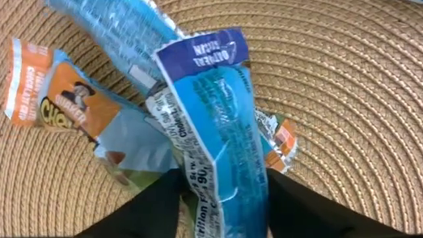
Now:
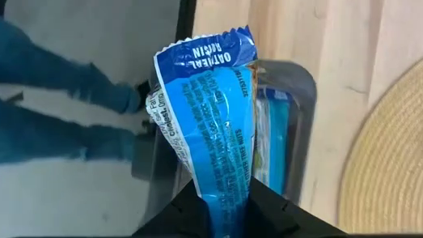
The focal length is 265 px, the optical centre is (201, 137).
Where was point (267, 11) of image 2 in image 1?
out of view
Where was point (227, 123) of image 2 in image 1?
moved
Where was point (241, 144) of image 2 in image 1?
moved
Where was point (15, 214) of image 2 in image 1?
out of view
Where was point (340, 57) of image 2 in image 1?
out of view
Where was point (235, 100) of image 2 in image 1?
moved
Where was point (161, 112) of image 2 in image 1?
moved
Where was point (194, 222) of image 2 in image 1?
on the gripper
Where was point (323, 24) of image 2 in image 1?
out of view
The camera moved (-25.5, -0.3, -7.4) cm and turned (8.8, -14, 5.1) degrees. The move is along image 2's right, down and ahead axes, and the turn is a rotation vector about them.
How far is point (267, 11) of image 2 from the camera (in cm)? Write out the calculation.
In image 1: out of view, so can't triangulate
Estimated depth ≈ 27.1 cm
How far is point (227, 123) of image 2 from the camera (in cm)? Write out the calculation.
In image 1: it moved, so can't triangulate
Estimated depth ≈ 7.4 cm
